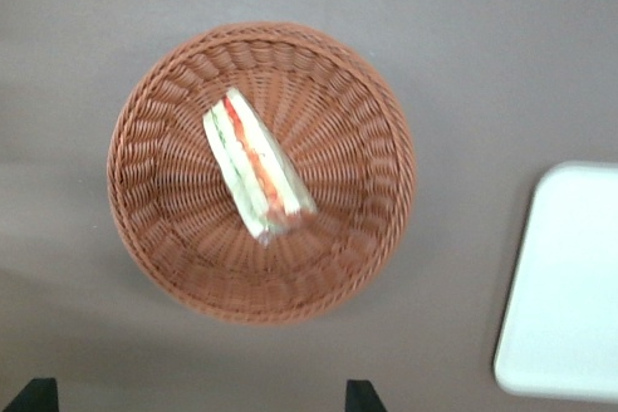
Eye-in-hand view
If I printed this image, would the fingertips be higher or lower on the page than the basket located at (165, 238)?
lower
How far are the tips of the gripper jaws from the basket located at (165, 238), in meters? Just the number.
0.364
